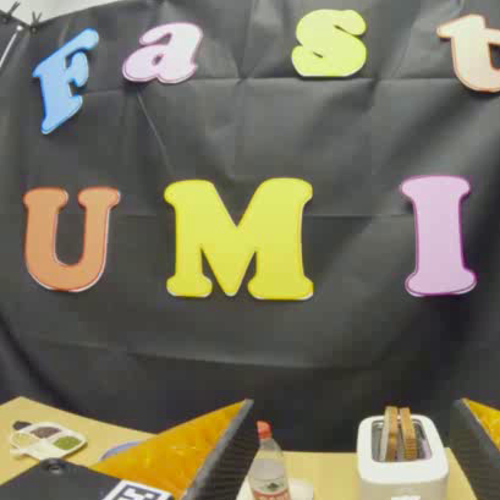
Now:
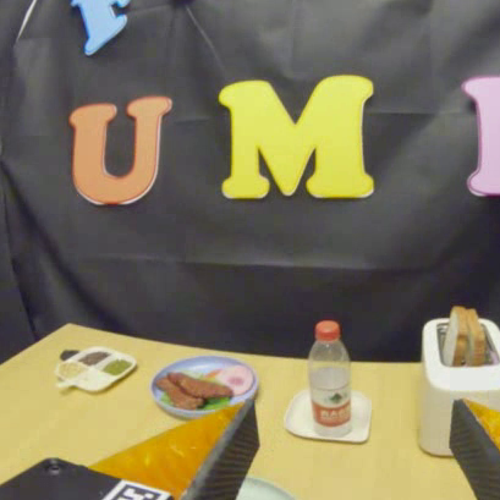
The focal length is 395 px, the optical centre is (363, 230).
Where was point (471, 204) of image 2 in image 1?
[410, 304]
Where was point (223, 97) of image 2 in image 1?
[168, 194]
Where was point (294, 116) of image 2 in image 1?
[235, 218]
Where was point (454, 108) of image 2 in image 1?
[392, 209]
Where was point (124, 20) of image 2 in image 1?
[79, 101]
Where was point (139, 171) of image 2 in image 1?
[88, 261]
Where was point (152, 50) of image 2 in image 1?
[104, 137]
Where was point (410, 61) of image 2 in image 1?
[350, 161]
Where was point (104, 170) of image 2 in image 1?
[55, 256]
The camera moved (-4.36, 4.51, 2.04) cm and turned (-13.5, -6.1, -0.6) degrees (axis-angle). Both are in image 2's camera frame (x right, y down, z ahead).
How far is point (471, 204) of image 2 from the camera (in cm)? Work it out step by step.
Match in image 1: (410, 304)
Lens distortion: too large to triangulate
Estimated depth ≈ 82.5 cm
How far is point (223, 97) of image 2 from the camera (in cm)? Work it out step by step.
Match in image 1: (168, 194)
Lens distortion: too large to triangulate
Estimated depth ≈ 79.9 cm
